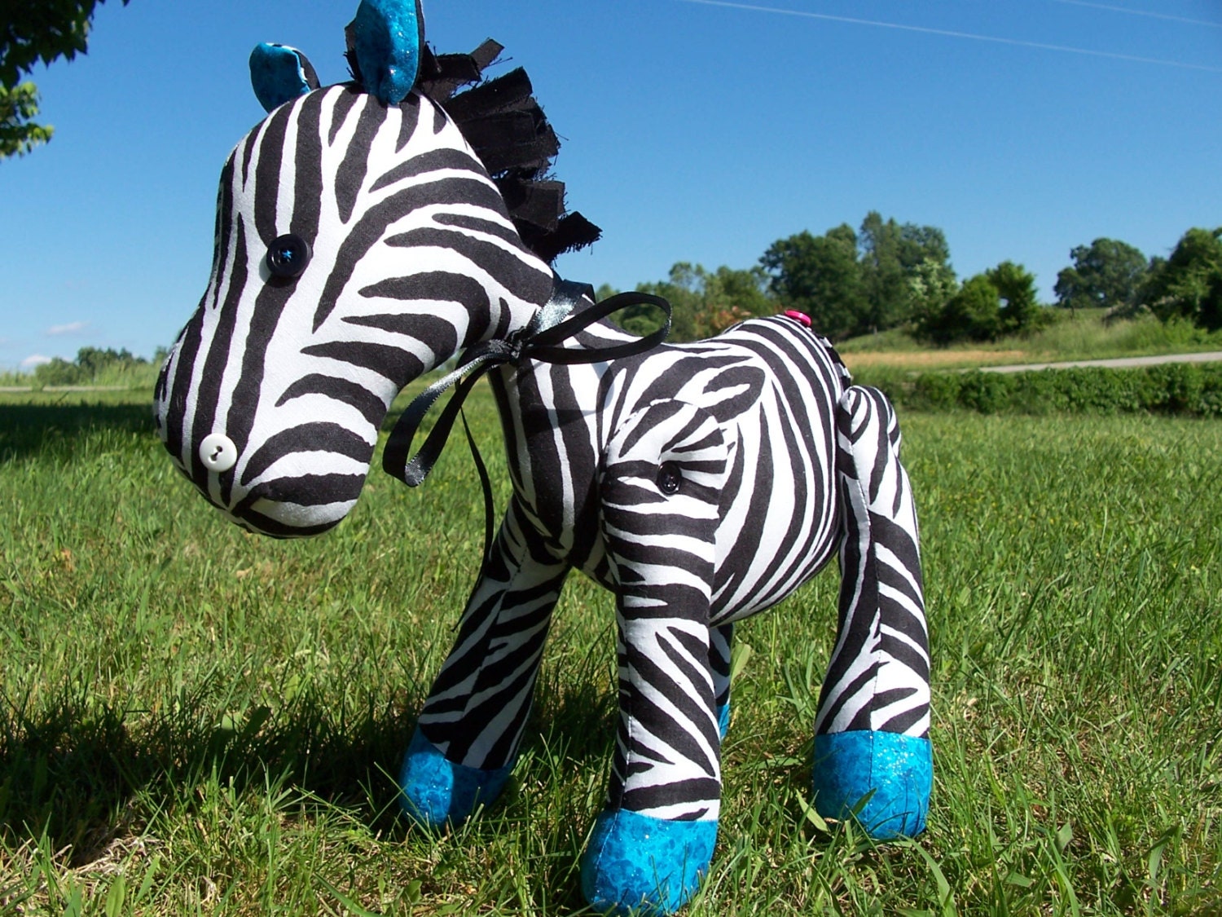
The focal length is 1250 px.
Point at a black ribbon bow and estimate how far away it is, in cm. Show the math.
Location: (512, 354)
Edges: (383, 459), (639, 293)
Size in pixels = √((639 - 383)² + (459 - 293)²) = 305 px
Real size ≈ 10.5 cm
Distance = focal length × real size / size in pixels = 1250 × 10.5 / 305 = 43.0 cm
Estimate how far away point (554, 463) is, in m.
0.431
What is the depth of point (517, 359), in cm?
43.1
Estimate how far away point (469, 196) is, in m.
0.411
